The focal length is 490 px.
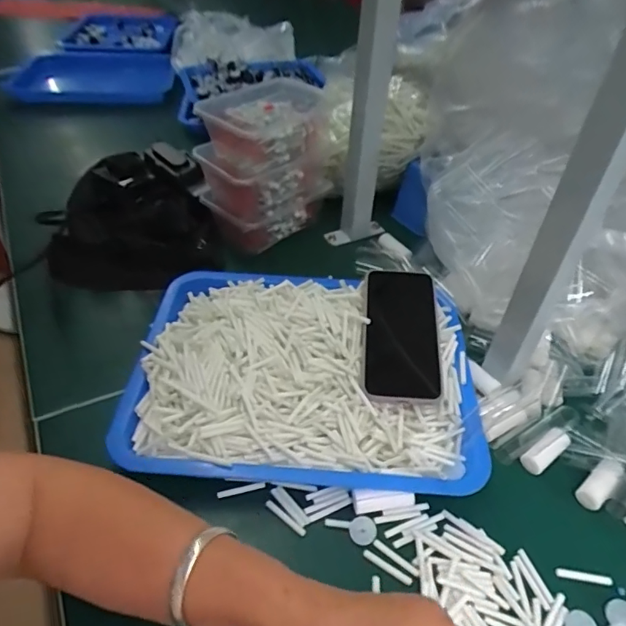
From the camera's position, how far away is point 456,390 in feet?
1.56

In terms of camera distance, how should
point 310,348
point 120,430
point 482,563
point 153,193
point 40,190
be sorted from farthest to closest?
point 40,190 > point 153,193 > point 310,348 > point 120,430 > point 482,563

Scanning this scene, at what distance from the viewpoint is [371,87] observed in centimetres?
55.2

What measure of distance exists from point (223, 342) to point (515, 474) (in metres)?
0.29

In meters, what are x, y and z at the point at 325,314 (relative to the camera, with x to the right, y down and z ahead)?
(0.013, 0.002, 0.514)

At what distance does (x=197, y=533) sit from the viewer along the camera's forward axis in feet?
1.03

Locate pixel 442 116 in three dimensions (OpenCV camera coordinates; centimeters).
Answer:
(15.4, -23.3, 58.5)

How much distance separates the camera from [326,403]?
0.45m

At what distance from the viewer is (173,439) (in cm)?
42.7

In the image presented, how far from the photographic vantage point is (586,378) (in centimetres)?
50.0

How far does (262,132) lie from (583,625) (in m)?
0.53

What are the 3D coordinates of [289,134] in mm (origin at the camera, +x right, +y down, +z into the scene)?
(-28, -209, 576)

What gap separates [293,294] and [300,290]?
11mm

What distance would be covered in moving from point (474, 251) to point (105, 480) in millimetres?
419

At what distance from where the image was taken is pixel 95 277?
0.55m

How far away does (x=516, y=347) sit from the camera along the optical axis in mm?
472

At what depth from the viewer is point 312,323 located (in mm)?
502

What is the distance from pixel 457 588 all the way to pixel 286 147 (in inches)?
18.79

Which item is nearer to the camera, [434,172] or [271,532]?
[271,532]

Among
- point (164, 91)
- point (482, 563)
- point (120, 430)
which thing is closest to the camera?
point (482, 563)

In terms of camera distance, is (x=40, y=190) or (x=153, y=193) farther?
(x=40, y=190)

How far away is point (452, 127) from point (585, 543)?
45.4 centimetres
